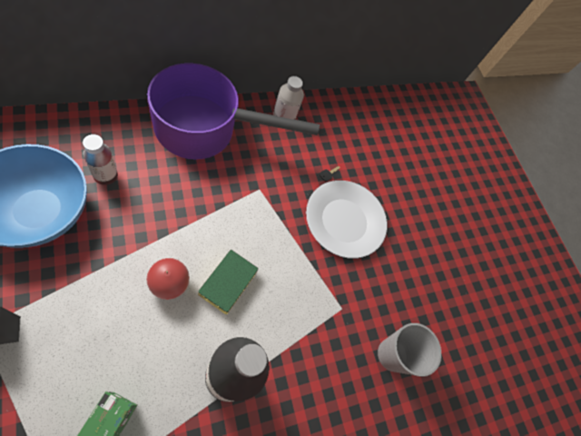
Which of the two, the bottle near [229, 373] or the spot at pixel [568, 351], is further from the camera?
Answer: the spot at pixel [568, 351]
Estimate the camera's range to the spot at pixel [398, 350].
Answer: approximately 743 millimetres
How much distance separates the camera from the cup near [410, 351]?
Answer: approximately 732 millimetres
How far off is the bowl near [38, 194] from whoever took this picture?
Answer: approximately 715 millimetres
depth of the spot at pixel [251, 327]
Answer: approximately 705 millimetres
Any idea how far the bottle near [229, 373] is from the cup near [410, 351]?
Answer: approximately 411 millimetres
